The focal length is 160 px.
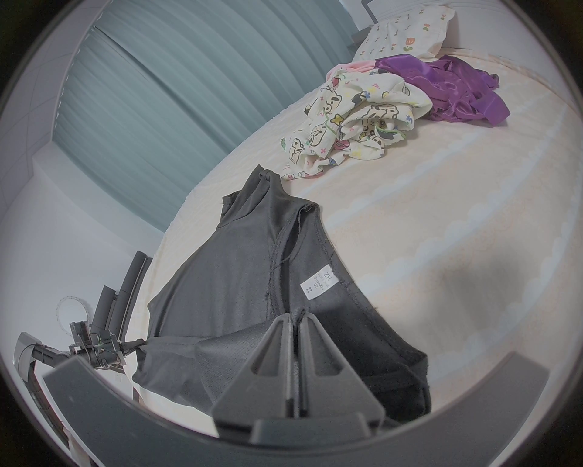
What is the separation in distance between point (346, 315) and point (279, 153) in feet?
1.299

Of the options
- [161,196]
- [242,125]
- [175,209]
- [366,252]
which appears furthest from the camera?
[175,209]

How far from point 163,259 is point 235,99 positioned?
1333 millimetres

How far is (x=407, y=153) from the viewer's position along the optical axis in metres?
0.154

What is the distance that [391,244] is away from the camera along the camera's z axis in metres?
0.119

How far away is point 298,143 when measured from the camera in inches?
8.94

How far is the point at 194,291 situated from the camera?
0.853 feet

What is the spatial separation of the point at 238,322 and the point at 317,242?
0.129m

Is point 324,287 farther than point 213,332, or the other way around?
point 213,332

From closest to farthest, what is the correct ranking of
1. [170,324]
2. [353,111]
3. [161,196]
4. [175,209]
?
1. [353,111]
2. [170,324]
3. [161,196]
4. [175,209]

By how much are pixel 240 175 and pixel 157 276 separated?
55.6 centimetres

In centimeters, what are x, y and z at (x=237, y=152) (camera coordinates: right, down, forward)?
(-32.2, -48.7, 85.4)

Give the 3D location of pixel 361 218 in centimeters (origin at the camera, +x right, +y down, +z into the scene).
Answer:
(7.1, -1.6, 14.9)

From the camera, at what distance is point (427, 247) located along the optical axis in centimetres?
10.0

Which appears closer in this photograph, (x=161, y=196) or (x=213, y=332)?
(x=213, y=332)

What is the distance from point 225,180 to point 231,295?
0.535m

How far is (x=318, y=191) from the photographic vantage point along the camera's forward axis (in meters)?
0.206

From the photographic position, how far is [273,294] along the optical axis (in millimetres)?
144

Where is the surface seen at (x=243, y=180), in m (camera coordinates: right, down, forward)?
(-0.139, -0.154, 0.436)

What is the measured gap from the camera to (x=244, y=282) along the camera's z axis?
0.634ft

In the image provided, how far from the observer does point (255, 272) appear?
0.624 feet

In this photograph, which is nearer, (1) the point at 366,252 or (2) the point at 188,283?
(1) the point at 366,252

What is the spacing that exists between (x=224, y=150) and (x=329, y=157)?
1521mm
